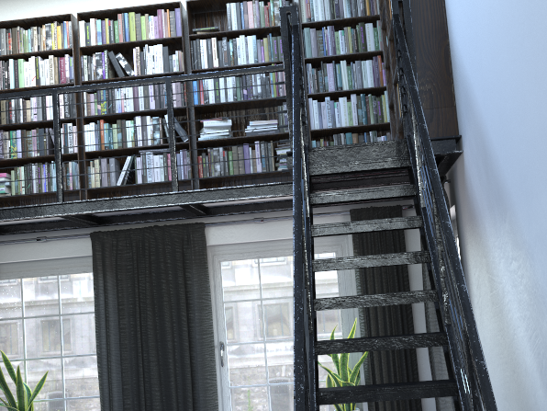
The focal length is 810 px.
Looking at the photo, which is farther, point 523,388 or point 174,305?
point 174,305

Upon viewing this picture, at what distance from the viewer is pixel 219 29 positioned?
6.55 meters

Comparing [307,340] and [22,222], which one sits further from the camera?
[22,222]

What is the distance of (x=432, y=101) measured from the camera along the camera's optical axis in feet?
14.7

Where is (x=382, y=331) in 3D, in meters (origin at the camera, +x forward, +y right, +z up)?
(6.25, 0.83, -0.97)

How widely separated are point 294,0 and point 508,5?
386 centimetres

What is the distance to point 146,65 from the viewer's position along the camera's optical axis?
21.3 ft

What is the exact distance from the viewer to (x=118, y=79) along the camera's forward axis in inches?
256

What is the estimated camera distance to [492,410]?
2361mm

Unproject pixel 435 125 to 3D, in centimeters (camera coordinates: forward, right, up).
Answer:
(448, 89, 44)

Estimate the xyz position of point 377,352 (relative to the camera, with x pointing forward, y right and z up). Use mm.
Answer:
(6247, 800, -1128)

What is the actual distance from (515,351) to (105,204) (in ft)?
10.7

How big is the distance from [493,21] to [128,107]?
3.81 m

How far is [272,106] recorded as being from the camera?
21.7 ft

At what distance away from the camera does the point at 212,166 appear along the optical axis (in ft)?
20.9

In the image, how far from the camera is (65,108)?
6534mm

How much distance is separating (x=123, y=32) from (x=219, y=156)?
1.29 m

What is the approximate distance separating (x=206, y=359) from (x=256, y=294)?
0.67 metres

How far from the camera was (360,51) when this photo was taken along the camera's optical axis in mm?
6355

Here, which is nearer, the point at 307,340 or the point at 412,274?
the point at 307,340

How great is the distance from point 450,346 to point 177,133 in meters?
3.99

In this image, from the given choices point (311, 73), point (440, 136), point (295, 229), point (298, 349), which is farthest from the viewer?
point (311, 73)

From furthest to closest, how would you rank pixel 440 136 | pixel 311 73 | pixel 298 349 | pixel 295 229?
pixel 311 73
pixel 440 136
pixel 295 229
pixel 298 349
